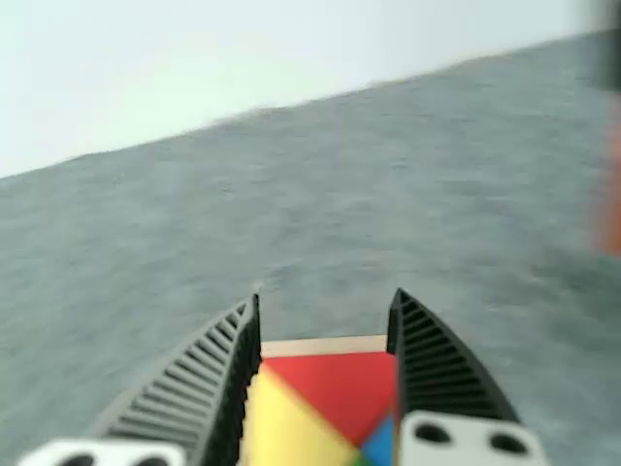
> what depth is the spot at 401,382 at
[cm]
Roughly 9.4 centimetres
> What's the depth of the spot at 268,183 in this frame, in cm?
Roughly 31.6 centimetres
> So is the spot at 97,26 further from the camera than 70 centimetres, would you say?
No
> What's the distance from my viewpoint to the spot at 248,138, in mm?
Roughly 354 millimetres
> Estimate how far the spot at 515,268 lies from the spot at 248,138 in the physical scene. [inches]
Roughly 8.7 inches
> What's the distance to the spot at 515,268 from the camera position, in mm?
Roughly 242 millimetres
